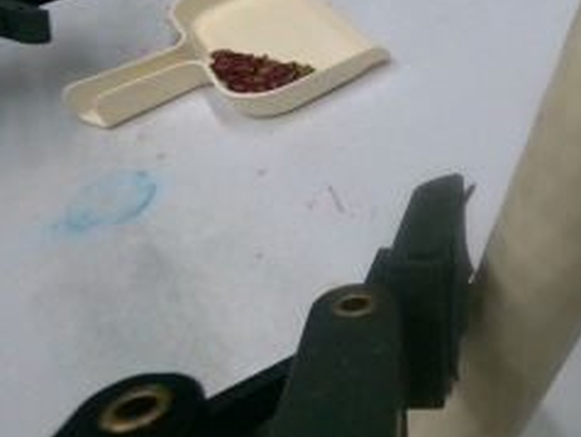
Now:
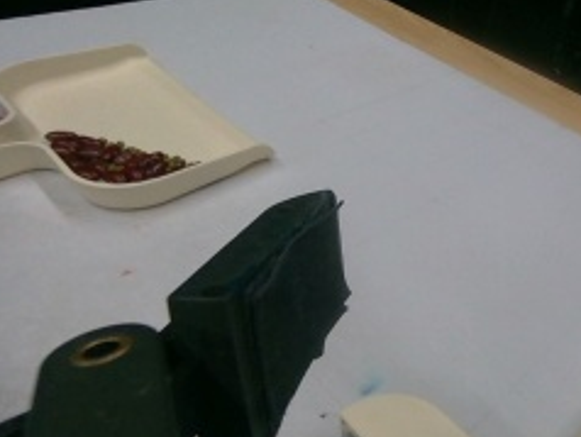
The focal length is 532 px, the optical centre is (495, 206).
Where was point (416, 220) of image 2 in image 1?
[523, 118]
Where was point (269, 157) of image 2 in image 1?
[386, 59]
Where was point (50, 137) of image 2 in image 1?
[213, 56]
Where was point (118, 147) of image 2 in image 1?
[262, 60]
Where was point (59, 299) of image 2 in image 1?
[213, 194]
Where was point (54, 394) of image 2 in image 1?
on the gripper
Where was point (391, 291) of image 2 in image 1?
[487, 192]
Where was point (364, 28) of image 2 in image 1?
out of view
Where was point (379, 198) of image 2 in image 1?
[488, 96]
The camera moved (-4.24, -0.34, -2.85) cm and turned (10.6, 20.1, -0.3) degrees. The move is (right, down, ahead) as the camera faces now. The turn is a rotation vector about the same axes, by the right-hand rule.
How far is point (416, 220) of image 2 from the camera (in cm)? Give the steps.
Match in image 1: (523, 118)
Lens distortion: small
With the camera's turn undone = (523, 118) rotated by (-10.6, -20.1, 0.3) degrees = (332, 216)
Shift in x = 332 - 416 = -84 px
Pixels from centre = 332 - 495 = -163 px
Depth = (focal length · move right - pixels from centre · move ahead) / shift = (532 · (-4.24) - (-163) · (-2.85)) / (-84) = (-2255.68 - 464.55) / (-84) = -2720.23 / (-84) = 32.4 cm
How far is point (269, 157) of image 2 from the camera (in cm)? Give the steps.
Match in image 1: (386, 59)
Lens distortion: small
With the camera's turn undone = (386, 59) rotated by (-10.6, -20.1, 0.3) degrees = (175, 147)
Shift in x = 175 - 269 = -94 px
Pixels from centre = 175 - 495 = -320 px
Depth = (focal length · move right - pixels from centre · move ahead) / shift = (532 · (-4.24) - (-320) · (-2.85)) / (-94) = (-2255.68 - 912) / (-94) = -3167.68 / (-94) = 33.7 cm
